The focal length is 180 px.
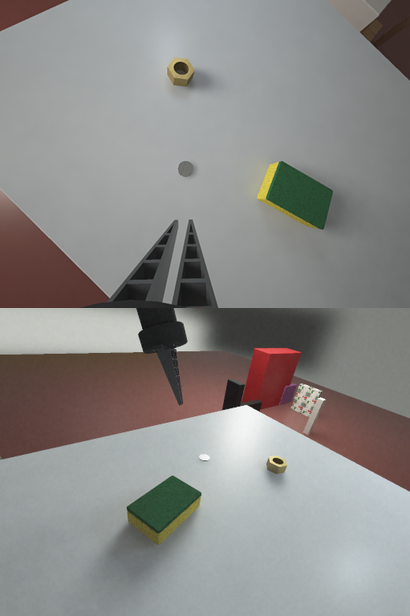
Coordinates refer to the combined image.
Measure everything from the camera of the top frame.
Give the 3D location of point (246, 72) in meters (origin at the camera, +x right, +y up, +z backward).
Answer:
(0.081, 0.156, -0.345)

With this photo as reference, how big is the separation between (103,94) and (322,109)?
0.406 meters

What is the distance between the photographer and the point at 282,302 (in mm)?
263

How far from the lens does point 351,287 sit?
0.955ft

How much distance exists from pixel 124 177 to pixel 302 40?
1.509 ft

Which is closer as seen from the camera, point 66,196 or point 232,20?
point 66,196

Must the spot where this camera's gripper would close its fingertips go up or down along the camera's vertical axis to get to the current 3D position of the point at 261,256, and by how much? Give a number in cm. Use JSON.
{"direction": "down", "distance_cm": 9.6}

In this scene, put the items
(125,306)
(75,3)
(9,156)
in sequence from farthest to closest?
(75,3) > (9,156) > (125,306)

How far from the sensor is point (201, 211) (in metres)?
0.267

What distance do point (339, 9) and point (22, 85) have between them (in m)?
1.239

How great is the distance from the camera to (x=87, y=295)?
893mm

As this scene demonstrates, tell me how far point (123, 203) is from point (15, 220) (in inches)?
43.10

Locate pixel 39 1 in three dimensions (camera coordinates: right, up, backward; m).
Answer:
(-1.093, 1.008, -1.189)

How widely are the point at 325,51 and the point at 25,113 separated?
57.2cm

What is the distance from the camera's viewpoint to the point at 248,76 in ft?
1.126

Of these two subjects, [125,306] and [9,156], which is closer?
[125,306]

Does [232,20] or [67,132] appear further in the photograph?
[232,20]

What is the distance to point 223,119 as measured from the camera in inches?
12.23

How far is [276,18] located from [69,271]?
1.319 meters

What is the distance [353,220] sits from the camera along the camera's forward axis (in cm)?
32.1

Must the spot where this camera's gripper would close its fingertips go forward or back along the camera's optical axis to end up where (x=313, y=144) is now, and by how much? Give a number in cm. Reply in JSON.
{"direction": "forward", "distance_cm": 18.5}

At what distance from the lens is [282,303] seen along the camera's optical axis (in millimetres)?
262

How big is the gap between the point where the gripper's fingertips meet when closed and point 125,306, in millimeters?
116

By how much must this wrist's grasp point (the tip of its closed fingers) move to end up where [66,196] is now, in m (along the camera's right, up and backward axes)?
(-0.163, 0.004, -0.080)

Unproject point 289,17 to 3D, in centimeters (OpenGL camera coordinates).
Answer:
(19.1, 31.0, -40.7)

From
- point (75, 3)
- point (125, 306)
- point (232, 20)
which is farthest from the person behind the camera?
point (232, 20)

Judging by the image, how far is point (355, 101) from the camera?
0.390 meters
